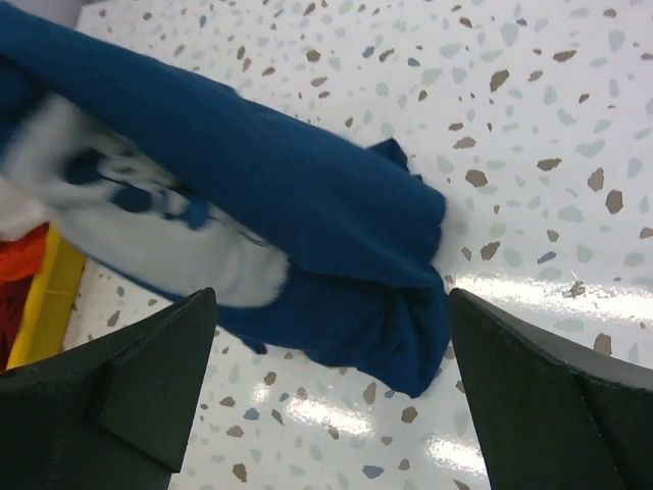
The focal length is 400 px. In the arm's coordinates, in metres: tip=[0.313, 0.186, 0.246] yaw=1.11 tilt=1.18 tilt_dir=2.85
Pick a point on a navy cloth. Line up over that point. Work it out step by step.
Navy cloth: at (354, 222)
Where the gripper would land: (432, 336)
Error right in the picture ≈ -0.035 m
Error up in the picture ≈ 0.077 m
Picture right, in the arm's axes = (cos(yaw), sin(yaw)) = (cos(1.11), sin(1.11)) = (0.445, 0.896)
Picture up, in the arm's axes = (-sin(yaw), cos(yaw)) = (-0.896, 0.445)
Move = error right × picture right + error up × picture up = -0.035 × (0.445, 0.896) + 0.077 × (-0.896, 0.445) = (-0.085, 0.003) m
New position = tip + move = (0.313, 0.186) + (-0.085, 0.003) = (0.228, 0.189) m
Distance to move = √((-0.085)² + 0.003²) = 0.085 m
Already lined up (within 0.02 m)? 0.085 ≥ 0.02, so no
